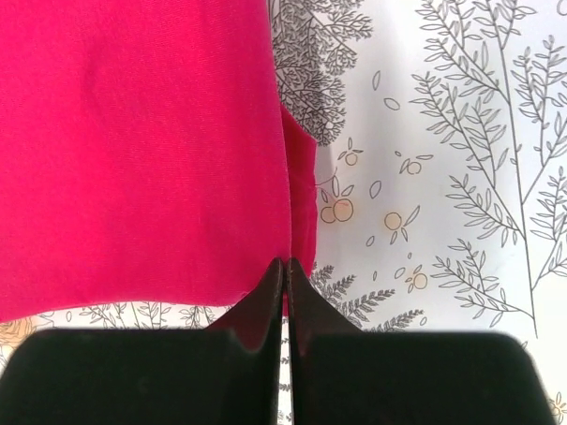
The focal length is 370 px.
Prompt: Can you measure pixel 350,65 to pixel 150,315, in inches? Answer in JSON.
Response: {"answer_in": 7}

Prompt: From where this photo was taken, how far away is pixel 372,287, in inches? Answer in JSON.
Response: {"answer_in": 7}

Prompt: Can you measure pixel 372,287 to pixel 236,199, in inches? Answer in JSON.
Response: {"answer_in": 3}

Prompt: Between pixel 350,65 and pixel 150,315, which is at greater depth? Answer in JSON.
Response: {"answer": "pixel 150,315"}

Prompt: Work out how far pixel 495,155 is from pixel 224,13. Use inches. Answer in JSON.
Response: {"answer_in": 5}

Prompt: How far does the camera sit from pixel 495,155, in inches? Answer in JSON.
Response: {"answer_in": 6}

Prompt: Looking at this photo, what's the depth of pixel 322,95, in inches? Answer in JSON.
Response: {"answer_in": 7}

